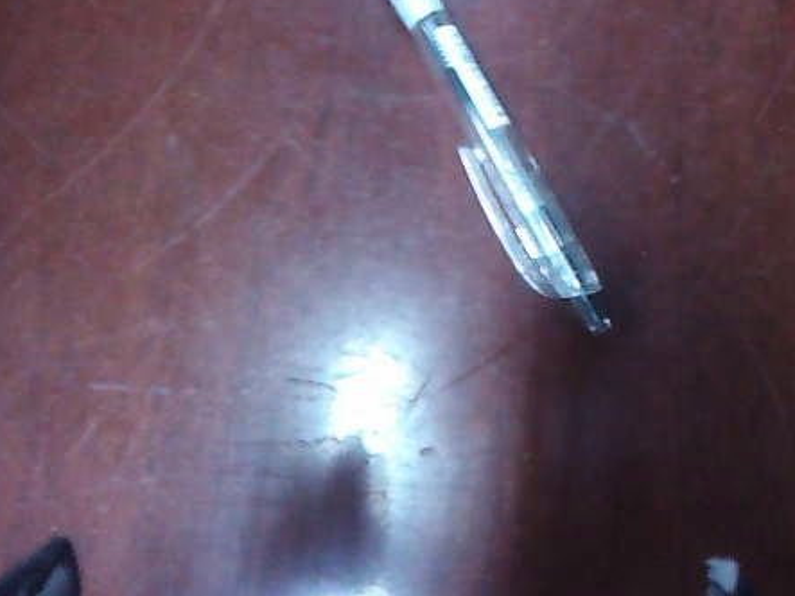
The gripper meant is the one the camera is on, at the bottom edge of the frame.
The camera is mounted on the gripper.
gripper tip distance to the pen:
11.2cm
